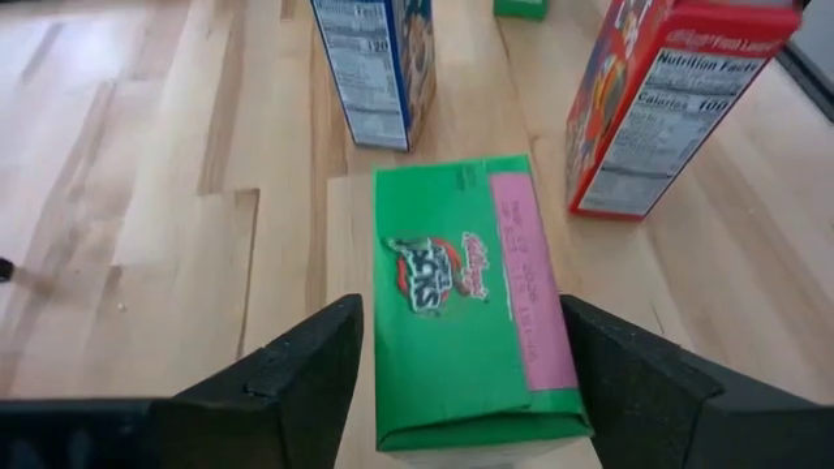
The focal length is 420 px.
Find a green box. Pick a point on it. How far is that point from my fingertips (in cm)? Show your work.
Where the fingertips would meet: at (459, 312), depth ≈ 11.0 cm
Green box: at (459, 401), depth ≈ 8.1 cm
Forward = object depth - fingertip depth = 8.1 - 11.0 = -2.9 cm
Right of the fingertips ≈ -0.3 cm
Down from the fingertips ≈ 1.2 cm
Total distance = sqrt(forward^2 + right^2 + down^2) = sqrt((-2.9)^2 + (-0.3)^2 + 1.2^2) = 3.2 cm
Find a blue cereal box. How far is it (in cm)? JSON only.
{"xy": [378, 31], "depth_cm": 20.3}
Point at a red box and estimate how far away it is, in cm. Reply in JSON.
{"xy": [682, 54], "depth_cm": 15.0}
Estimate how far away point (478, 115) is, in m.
0.290
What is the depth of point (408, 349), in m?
0.088
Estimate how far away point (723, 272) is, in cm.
21.9
